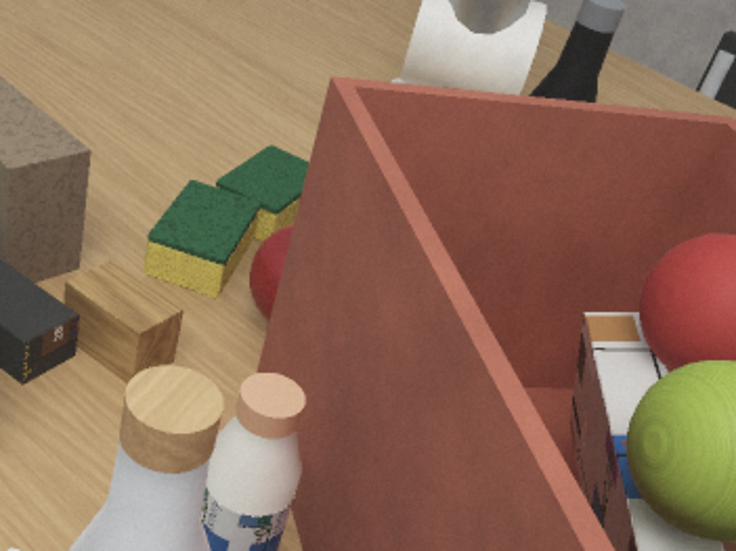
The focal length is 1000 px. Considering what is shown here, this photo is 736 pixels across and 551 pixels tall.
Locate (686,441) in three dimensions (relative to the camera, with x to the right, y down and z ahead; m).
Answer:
(0.125, 0.066, 0.406)

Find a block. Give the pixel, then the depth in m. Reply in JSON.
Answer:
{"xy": [122, 321], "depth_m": 0.609}

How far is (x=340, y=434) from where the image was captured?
1.670 ft

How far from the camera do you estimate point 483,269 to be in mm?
650

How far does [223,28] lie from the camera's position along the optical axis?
1141 mm

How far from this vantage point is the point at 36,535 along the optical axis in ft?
1.697

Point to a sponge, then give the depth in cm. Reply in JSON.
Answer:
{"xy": [202, 237], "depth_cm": 72.2}

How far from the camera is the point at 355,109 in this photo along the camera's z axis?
0.521m

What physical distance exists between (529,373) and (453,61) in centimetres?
35.8

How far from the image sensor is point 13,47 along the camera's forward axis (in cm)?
97.6

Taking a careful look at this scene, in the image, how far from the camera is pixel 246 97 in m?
1.011

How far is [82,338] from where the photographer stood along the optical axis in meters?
0.639

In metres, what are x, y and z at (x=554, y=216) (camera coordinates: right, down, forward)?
(0.115, -0.036, 0.639)
